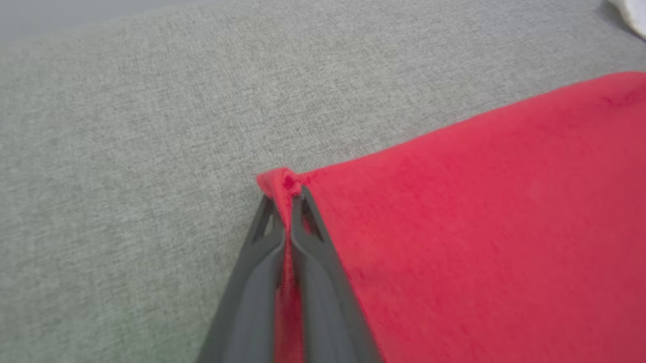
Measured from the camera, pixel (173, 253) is 9.9 cm away.
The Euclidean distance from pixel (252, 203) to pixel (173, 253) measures 3.1 cm.
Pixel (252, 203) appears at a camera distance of 11.0 cm.
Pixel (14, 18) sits 33.4 cm from the camera.
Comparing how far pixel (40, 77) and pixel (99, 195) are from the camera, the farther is pixel (40, 77).
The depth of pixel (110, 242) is 9.7 cm.
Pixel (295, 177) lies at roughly 10.8 cm from the camera.
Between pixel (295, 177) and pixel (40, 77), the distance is 12.8 cm.
